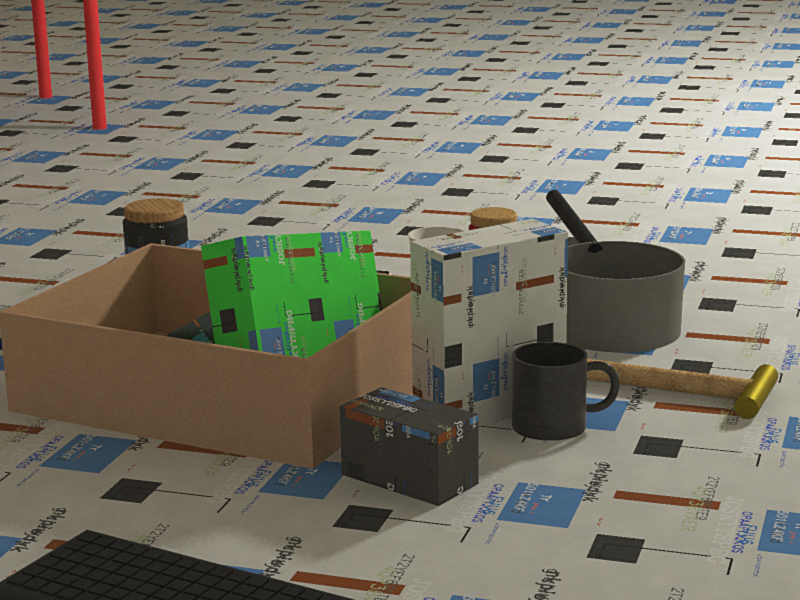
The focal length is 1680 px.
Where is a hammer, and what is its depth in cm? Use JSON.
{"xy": [698, 383], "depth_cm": 191.9}
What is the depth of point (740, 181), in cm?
287.4
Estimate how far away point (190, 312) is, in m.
2.139
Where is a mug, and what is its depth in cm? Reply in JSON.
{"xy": [554, 390], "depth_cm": 179.6}
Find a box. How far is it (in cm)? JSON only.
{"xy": [410, 445], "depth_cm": 166.4}
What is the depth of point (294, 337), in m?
1.842
